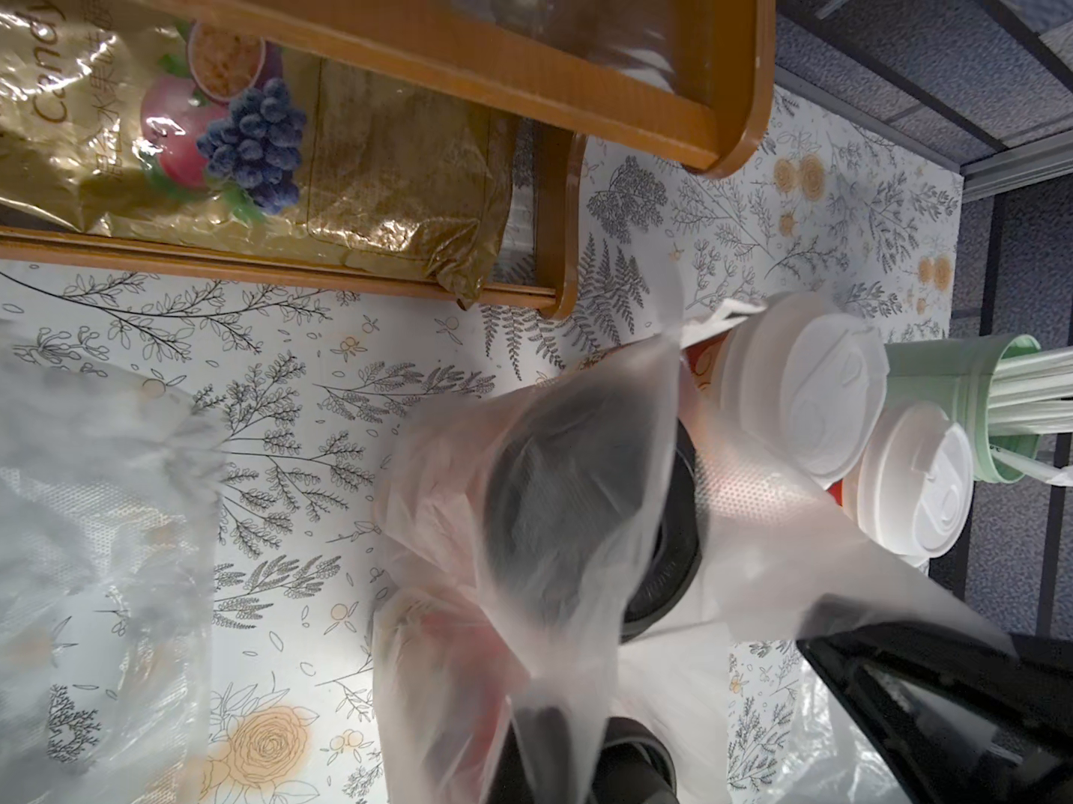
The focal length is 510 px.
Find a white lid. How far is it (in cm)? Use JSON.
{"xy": [805, 359], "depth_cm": 20.6}
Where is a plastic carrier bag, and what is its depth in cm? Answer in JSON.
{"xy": [10, 490], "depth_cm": 22.7}
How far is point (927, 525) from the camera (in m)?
0.27
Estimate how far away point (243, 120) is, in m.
0.22
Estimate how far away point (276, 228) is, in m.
0.23
